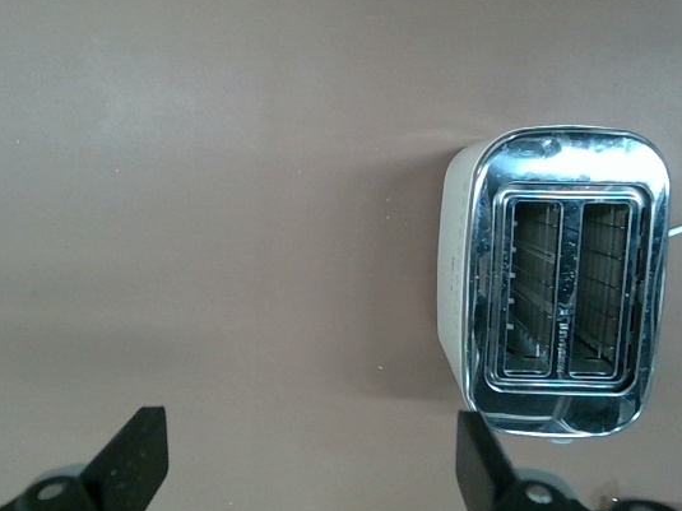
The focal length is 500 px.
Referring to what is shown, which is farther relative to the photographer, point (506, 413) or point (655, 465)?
point (655, 465)

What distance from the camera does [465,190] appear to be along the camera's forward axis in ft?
1.29

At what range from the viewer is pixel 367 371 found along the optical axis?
0.59 metres

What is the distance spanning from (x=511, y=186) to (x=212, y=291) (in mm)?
365

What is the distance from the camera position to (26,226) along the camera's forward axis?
23.06 inches

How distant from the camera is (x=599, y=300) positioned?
0.42 metres

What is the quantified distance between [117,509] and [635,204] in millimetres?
386

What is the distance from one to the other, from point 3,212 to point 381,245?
450 millimetres

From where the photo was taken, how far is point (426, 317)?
22.57 inches

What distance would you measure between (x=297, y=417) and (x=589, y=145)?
1.431 feet

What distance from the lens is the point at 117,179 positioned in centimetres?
57.1

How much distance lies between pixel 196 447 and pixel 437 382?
0.31 metres

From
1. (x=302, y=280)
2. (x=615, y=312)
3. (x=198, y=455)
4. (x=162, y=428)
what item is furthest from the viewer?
(x=198, y=455)

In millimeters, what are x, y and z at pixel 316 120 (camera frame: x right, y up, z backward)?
(-27, 151, -548)

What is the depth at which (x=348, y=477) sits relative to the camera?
1.994ft

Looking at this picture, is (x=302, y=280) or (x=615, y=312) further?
(x=302, y=280)

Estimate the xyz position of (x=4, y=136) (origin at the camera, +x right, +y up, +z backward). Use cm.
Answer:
(-39.2, 13.8, -57.2)

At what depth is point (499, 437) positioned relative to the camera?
0.59 meters

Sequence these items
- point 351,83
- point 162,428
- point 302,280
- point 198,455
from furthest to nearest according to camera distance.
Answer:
1. point 198,455
2. point 302,280
3. point 351,83
4. point 162,428

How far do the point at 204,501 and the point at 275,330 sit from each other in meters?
0.24

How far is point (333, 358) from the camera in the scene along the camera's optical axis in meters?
0.59

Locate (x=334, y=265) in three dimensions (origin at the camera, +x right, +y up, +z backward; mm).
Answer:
(-7, -12, -571)

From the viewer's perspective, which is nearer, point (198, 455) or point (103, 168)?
point (103, 168)
